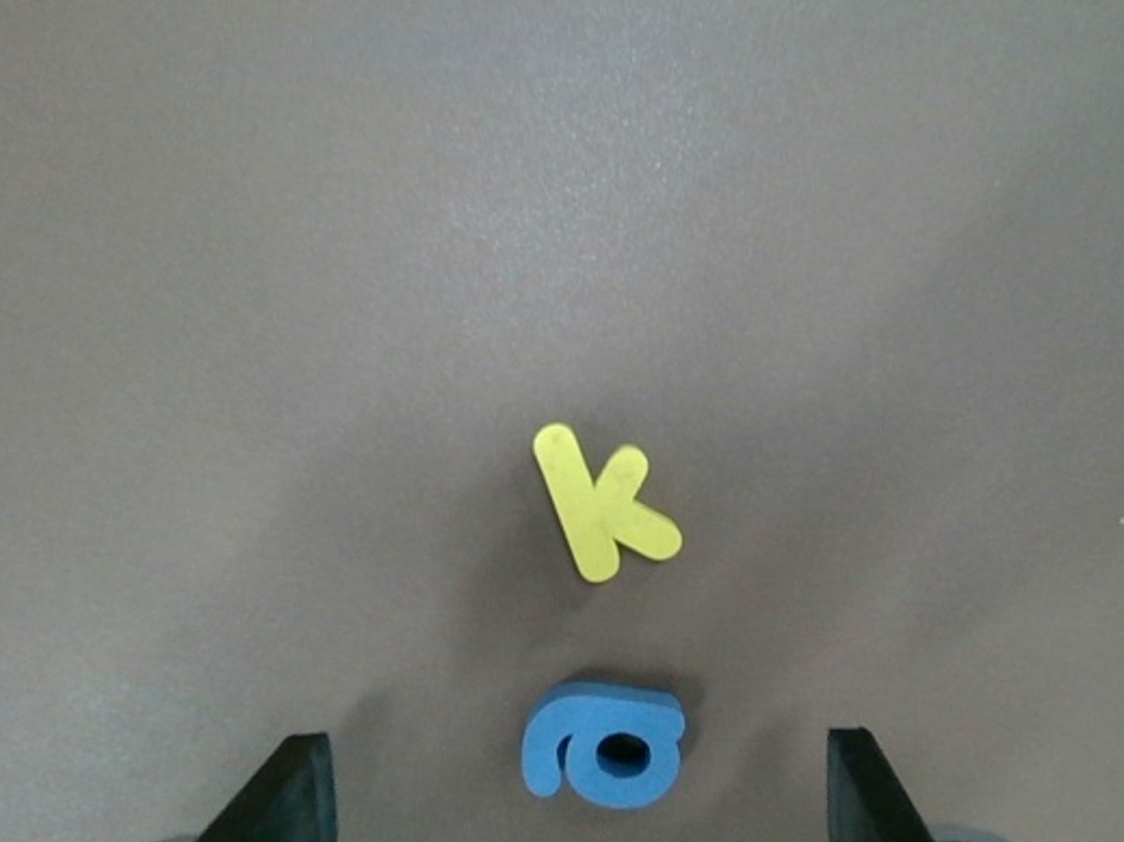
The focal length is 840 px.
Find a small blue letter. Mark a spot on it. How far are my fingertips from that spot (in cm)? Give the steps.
Where the fingertips would meet: at (581, 743), depth ≈ 16.4 cm
Small blue letter: at (605, 737), depth ≈ 17.3 cm
Forward = object depth − fingertip depth = 17.3 − 16.4 = 0.9 cm
Right of the fingertips ≈ 0.4 cm
Down from the fingertips ≈ 0.2 cm
Distance = √(forward² + right² + down²) = √(0.9² + 0.4² + 0.2²) = 1.0 cm
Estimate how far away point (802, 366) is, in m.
0.18
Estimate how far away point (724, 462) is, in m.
0.18
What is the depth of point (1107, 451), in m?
0.18
